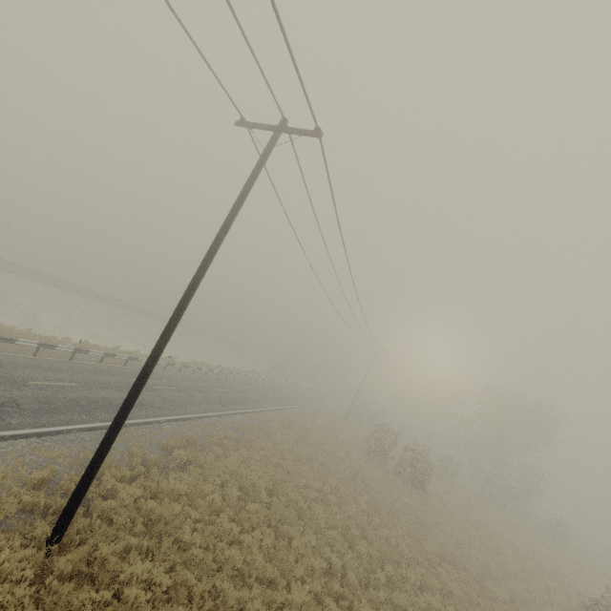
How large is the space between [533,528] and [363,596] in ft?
107

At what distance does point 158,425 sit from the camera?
1576 cm

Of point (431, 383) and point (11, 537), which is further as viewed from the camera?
point (431, 383)

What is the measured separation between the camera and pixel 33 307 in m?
28.9

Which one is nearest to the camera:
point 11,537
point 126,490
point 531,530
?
point 11,537

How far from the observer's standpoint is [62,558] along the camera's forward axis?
22.2ft

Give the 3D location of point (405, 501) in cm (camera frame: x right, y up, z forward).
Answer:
(696, -1370, 2133)

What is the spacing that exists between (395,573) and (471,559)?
8845 mm

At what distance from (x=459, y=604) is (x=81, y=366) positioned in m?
22.1

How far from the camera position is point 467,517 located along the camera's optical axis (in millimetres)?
23969

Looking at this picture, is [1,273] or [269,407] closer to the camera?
[269,407]

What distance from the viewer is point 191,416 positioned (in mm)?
18688

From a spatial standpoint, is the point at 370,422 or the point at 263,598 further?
the point at 370,422

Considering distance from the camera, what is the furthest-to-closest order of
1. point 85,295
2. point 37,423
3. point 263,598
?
point 85,295 > point 37,423 > point 263,598

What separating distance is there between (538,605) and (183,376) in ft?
87.5

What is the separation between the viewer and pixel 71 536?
759 centimetres

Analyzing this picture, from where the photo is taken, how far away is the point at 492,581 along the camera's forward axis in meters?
15.4

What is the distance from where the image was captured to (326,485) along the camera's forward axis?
56.7 ft
